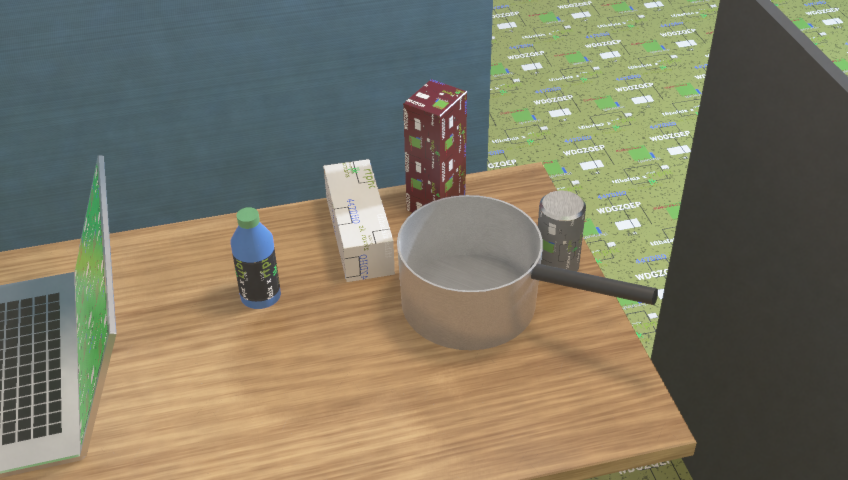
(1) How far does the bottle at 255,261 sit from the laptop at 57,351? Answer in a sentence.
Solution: The 3D distance between the laptop at 57,351 and the bottle at 255,261 comes to 0.30 metres.
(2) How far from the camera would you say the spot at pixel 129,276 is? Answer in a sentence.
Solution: The camera depth at the spot at pixel 129,276 is 1.57 metres.
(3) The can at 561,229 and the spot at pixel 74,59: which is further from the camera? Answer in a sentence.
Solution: Between the spot at pixel 74,59 and the can at 561,229, the one that lies farther from the camera is the spot at pixel 74,59.
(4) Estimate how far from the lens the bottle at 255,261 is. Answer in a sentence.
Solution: From the viewpoint of this photo, the bottle at 255,261 is 1.45 metres away.
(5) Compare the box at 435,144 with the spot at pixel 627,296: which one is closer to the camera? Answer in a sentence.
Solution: From the camera's viewpoint, the closer of the box at 435,144 and the spot at pixel 627,296 is the spot at pixel 627,296.
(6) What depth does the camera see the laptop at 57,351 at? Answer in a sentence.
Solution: Seen from the camera, the laptop at 57,351 lies at a depth of 1.44 metres.
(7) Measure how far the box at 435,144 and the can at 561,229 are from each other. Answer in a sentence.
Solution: The distance of the box at 435,144 from the can at 561,229 is about 0.23 metres.
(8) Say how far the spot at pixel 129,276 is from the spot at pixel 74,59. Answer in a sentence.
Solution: As the crow flies, the spot at pixel 129,276 to the spot at pixel 74,59 is 0.46 metres.
